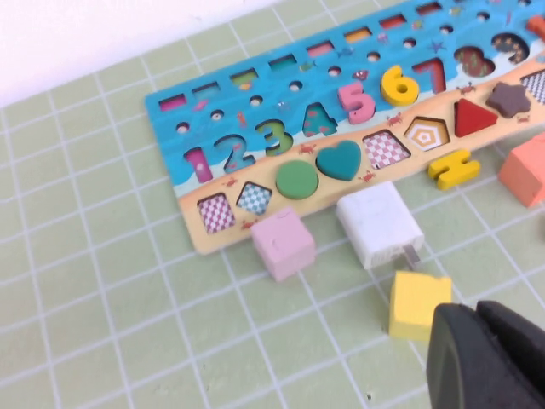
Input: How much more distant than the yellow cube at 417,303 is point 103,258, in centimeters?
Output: About 8.0 cm.
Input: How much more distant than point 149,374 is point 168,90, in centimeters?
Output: About 13.3 cm.
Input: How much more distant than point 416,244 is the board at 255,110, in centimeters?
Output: About 9.5 cm.
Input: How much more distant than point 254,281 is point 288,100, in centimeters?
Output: About 8.1 cm.
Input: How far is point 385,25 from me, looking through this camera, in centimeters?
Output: It's roughly 51.4 cm from the lens.
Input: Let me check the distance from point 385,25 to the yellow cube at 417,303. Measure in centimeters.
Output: I'd say 30.0 cm.
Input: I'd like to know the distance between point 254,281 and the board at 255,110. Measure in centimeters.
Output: About 16.6 cm apart.
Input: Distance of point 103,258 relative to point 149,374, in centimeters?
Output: The distance is about 10.5 cm.
